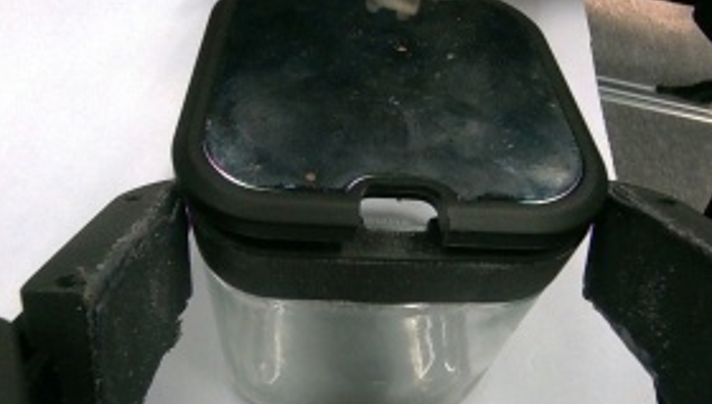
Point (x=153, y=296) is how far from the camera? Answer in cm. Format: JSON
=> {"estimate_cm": 8.2}
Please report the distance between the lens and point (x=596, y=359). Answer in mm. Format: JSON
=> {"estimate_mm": 173}
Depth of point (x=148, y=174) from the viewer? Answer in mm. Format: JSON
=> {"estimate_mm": 200}
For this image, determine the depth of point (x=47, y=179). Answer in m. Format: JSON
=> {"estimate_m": 0.194}
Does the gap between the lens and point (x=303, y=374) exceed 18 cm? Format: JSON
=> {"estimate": false}
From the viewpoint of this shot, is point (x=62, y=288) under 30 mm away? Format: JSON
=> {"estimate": false}
